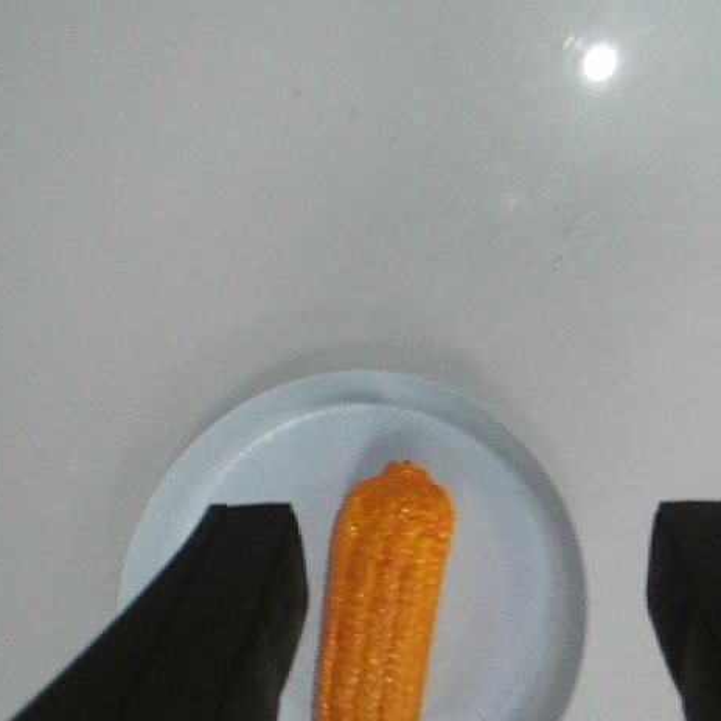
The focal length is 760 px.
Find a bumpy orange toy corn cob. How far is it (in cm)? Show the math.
Location: (392, 532)
Edges: (326, 597), (434, 616)
Apparent size = √((434 − 326)² + (616 − 597)²) = 110 px
Physical size ≈ 4.0 cm
Distance from the camera = focal length × physical size ÷ apparent size = 760 × 4.0 ÷ 110 = 27.6 cm
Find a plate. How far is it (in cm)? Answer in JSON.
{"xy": [302, 442], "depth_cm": 31.1}
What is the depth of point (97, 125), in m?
0.325
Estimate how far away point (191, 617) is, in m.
0.088
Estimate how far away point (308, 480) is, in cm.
31.2
